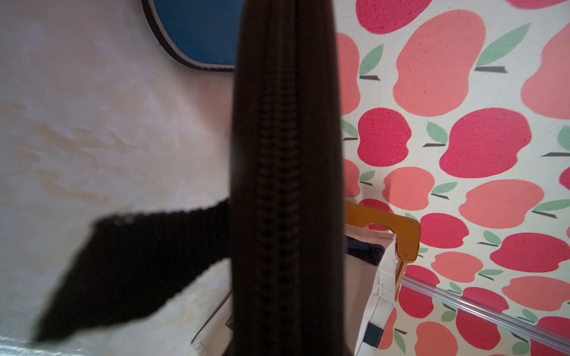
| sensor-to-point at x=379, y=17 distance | 15.0 inches |
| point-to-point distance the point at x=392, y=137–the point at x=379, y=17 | 10.4 inches |
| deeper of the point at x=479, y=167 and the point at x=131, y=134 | the point at x=479, y=167 |
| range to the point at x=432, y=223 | 26.3 inches |
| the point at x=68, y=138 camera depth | 6.9 inches |
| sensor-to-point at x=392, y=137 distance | 20.9 inches |
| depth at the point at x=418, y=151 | 20.6 inches |
